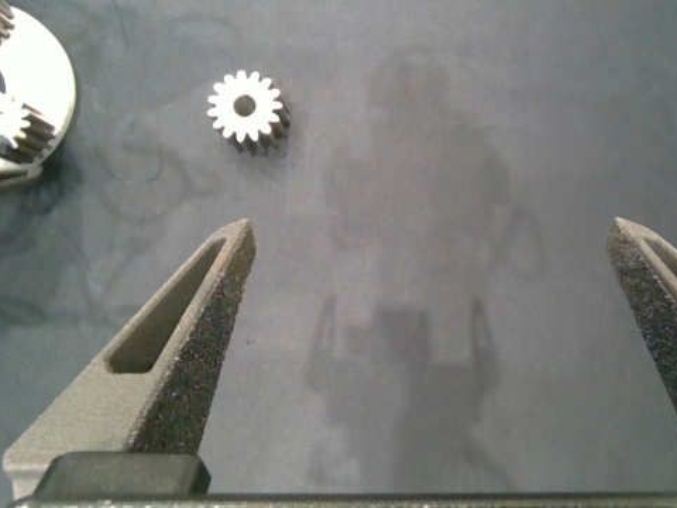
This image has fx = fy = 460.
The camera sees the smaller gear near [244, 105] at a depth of 32cm.
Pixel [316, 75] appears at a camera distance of 35cm.
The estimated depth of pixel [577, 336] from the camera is 31cm.
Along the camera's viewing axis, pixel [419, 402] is 32cm out.
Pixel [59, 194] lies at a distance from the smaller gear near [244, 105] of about 15cm.
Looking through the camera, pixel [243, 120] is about 31cm away.
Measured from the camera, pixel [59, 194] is 35cm away.
